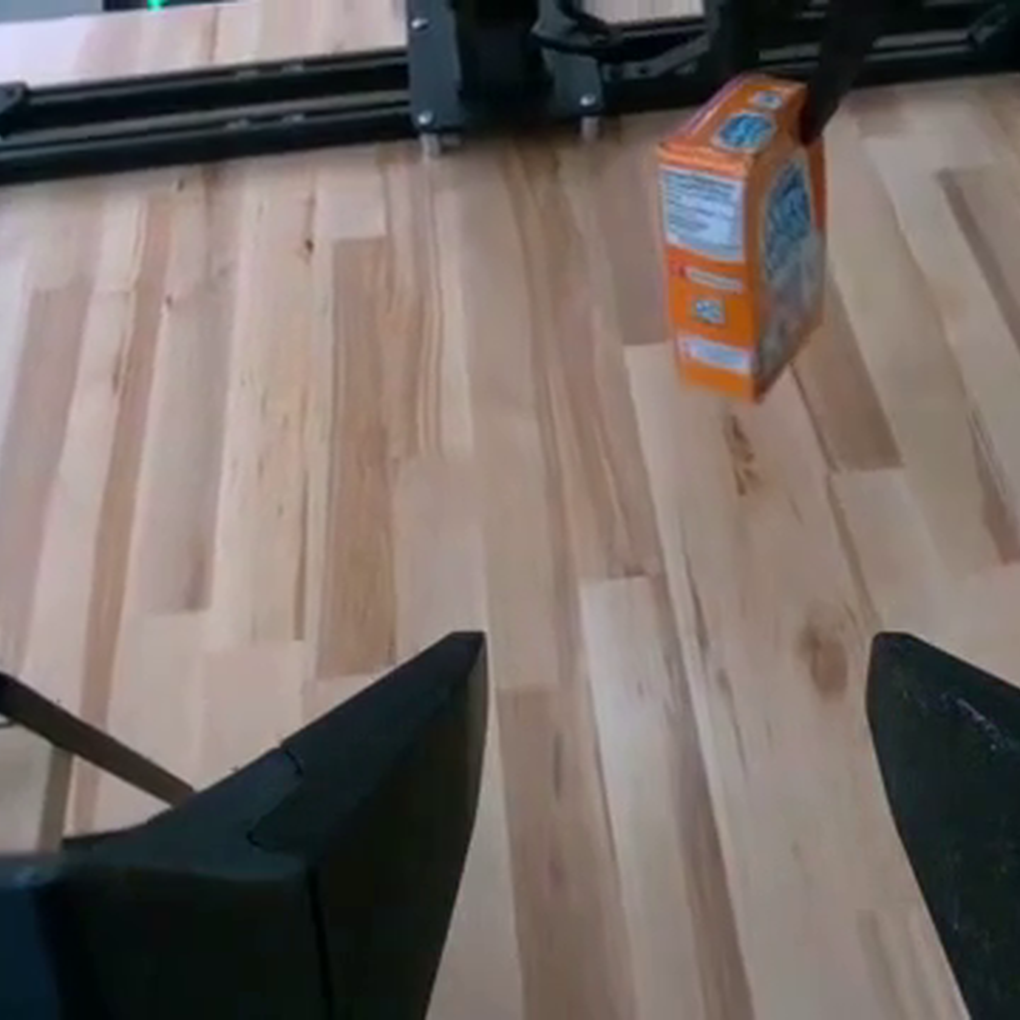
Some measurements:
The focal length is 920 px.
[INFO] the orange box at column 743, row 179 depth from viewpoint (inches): 13.3
